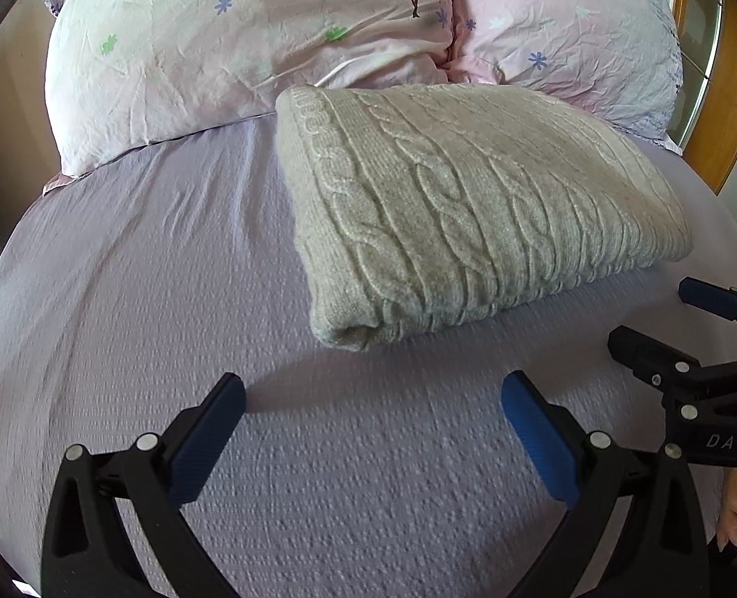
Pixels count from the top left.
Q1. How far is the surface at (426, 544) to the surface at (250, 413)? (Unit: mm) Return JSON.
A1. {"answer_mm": 80}

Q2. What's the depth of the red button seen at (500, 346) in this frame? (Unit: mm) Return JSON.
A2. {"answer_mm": null}

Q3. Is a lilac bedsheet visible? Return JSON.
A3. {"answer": true}

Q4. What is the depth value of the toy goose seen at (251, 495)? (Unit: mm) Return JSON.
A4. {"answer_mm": null}

